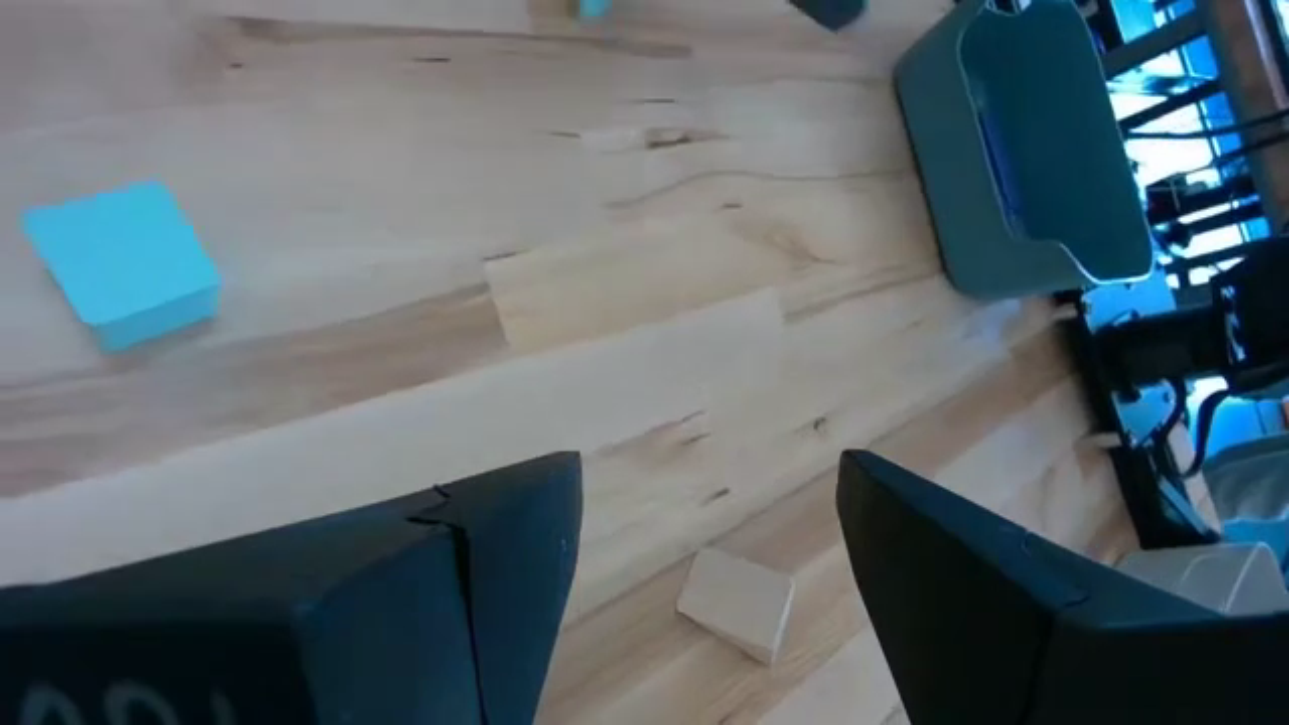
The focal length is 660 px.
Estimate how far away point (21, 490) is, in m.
0.158
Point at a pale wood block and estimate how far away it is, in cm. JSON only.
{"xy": [736, 595], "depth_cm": 26.0}
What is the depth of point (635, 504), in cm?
25.8
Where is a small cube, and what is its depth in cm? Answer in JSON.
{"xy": [131, 268], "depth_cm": 15.4}
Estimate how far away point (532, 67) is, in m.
0.269
